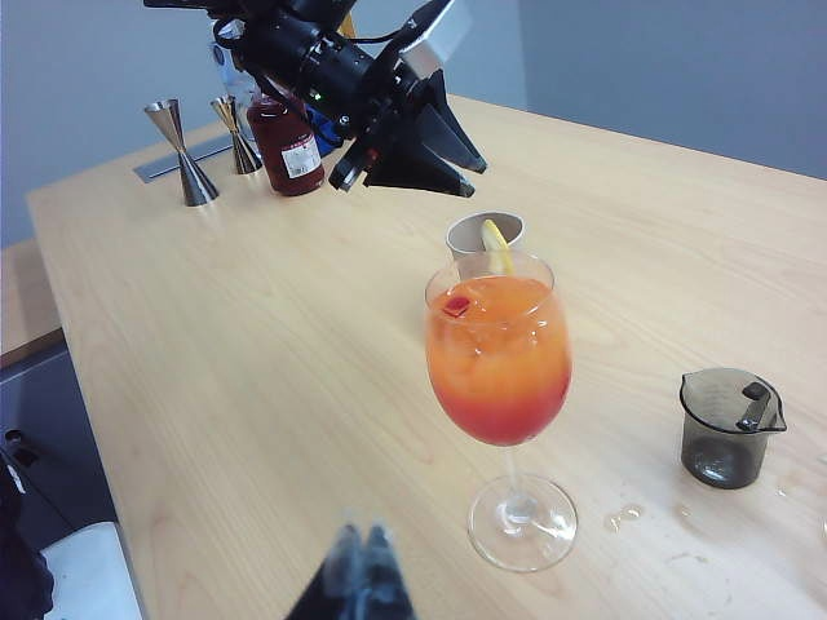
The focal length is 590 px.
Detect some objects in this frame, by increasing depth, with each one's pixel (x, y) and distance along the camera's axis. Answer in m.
wine glass: [499, 357]; 0.275 m
grey measuring cup: [730, 415]; 0.404 m
lemon slice: [492, 240]; 0.499 m
white cup: [463, 238]; 0.568 m
red bottle: [287, 146]; 0.882 m
metal jigger: [198, 189]; 0.973 m
metal jigger: [247, 160]; 1.040 m

